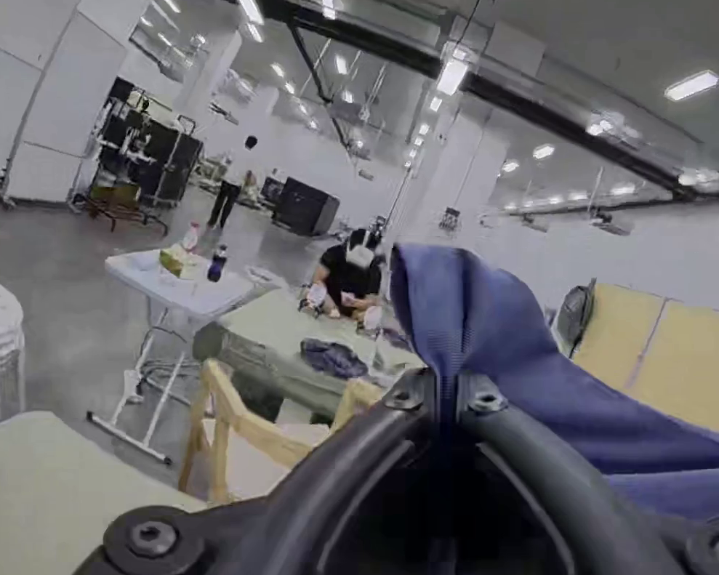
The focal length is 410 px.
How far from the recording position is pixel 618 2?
3896 mm

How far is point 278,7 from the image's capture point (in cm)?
541.5

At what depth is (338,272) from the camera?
309.7cm

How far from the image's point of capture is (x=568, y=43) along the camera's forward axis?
17.791ft

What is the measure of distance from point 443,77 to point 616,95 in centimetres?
403.3

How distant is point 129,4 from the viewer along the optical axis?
4.724m

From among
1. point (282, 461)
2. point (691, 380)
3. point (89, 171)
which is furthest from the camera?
point (89, 171)

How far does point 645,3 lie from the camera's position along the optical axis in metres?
3.613

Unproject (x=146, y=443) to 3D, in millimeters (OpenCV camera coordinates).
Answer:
(-903, 680, 1574)

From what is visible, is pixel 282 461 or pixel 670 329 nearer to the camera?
pixel 282 461

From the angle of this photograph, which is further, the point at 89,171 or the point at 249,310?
the point at 89,171

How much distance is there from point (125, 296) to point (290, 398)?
1.874 m

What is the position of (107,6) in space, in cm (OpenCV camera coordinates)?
(-389.5, -359.6, 436.1)

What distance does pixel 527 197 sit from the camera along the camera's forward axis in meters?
7.732

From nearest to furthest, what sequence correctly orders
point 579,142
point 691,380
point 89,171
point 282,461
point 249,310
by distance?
point 282,461, point 691,380, point 249,310, point 89,171, point 579,142

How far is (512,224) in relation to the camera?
759.6 cm

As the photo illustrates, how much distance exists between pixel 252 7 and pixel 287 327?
5338 mm

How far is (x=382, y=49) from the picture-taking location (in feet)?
18.279

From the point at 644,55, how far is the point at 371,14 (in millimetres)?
4704

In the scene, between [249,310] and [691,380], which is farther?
[249,310]

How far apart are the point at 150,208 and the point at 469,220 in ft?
16.760

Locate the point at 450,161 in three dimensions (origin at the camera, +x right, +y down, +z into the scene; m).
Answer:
(1.452, -2.028, 6.371)

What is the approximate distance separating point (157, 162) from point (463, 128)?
4898 mm
